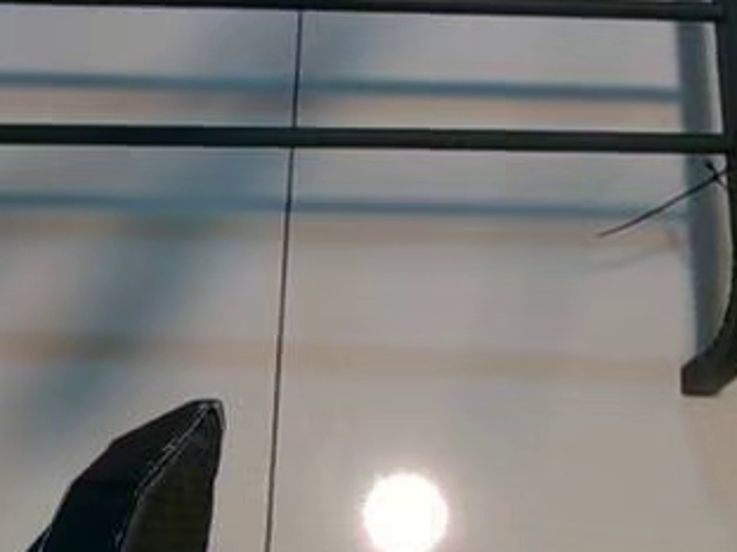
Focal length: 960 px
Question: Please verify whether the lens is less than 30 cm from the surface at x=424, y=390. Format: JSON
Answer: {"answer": false}

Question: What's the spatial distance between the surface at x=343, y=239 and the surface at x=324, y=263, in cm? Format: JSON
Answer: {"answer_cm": 2.6}

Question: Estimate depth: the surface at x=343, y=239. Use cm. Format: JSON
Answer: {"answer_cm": 79.7}

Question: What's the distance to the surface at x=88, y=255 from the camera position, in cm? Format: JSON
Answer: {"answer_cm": 80.0}

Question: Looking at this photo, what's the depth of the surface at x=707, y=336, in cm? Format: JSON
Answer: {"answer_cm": 76.4}

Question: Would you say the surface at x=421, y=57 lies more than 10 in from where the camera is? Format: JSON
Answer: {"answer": true}

